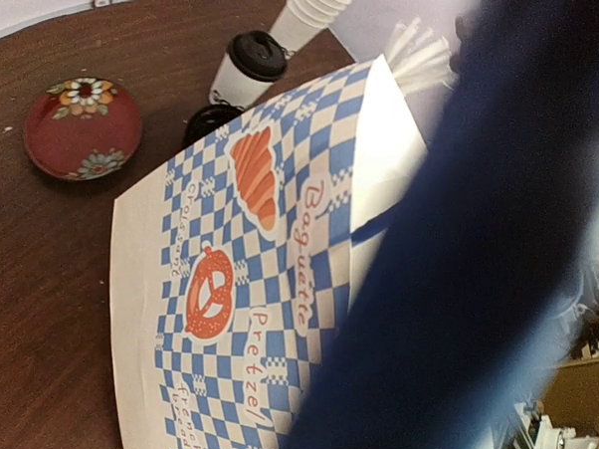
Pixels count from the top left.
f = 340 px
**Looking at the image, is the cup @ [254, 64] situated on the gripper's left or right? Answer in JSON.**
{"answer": "left"}

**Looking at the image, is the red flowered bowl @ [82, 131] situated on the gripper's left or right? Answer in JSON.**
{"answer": "left"}

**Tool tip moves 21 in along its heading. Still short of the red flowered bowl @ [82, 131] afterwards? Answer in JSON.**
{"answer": false}

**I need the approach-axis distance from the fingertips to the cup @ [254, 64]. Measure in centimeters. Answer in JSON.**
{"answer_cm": 37.7}

